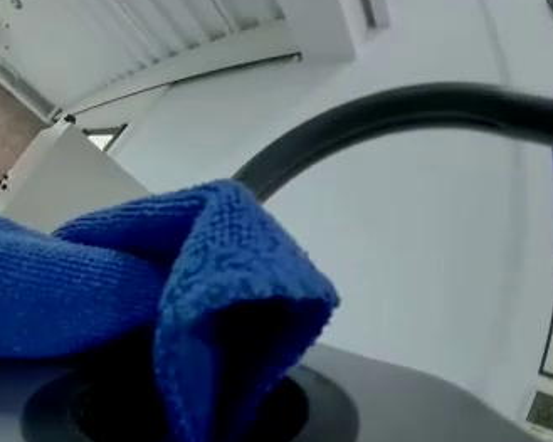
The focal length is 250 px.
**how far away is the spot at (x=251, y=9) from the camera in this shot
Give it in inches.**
around 41.6 inches

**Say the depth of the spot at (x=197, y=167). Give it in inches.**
around 37.4 inches

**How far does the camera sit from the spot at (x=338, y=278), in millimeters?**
around 564 millimeters

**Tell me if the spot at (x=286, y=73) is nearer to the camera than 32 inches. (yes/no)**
no

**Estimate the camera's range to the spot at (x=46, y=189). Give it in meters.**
around 0.535 meters

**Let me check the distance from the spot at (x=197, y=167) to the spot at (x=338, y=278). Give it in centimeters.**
around 67.6 centimeters

